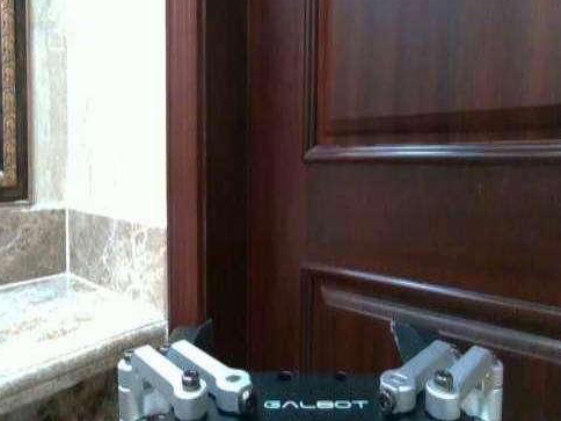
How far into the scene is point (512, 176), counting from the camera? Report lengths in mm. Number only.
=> 434
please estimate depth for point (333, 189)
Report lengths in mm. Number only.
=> 574
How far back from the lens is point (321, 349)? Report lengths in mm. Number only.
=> 596
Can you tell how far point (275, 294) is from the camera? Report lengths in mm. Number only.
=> 645
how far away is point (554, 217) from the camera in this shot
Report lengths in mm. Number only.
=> 412
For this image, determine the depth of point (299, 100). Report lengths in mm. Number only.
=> 603
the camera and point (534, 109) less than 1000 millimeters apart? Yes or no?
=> yes
